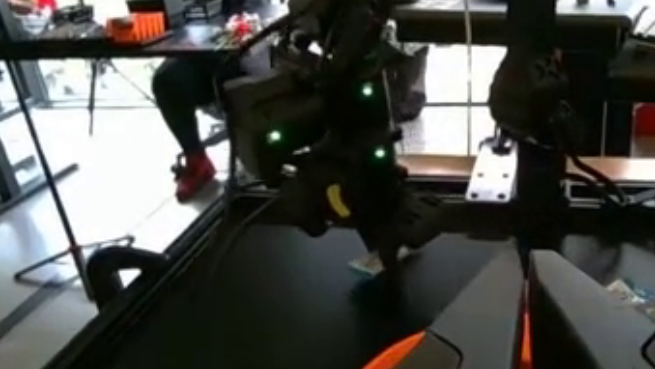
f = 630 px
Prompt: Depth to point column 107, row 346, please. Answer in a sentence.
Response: It's roughly 57.4 cm from the lens.

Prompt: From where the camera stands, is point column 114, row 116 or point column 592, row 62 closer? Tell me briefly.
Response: point column 592, row 62

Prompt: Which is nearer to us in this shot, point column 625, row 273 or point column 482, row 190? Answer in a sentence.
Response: Point column 625, row 273 is nearer the lens.

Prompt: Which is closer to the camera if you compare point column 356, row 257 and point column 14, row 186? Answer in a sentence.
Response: Point column 356, row 257 is closer.

